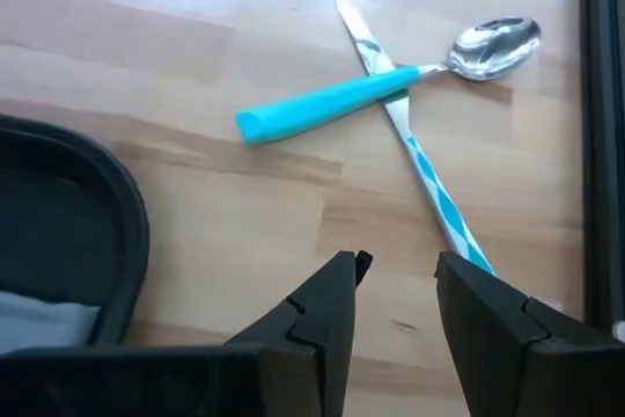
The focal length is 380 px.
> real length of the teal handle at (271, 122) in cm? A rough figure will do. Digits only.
11
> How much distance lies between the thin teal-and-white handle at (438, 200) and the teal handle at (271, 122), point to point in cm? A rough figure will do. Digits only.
10
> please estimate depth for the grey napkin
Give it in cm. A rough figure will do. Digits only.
18
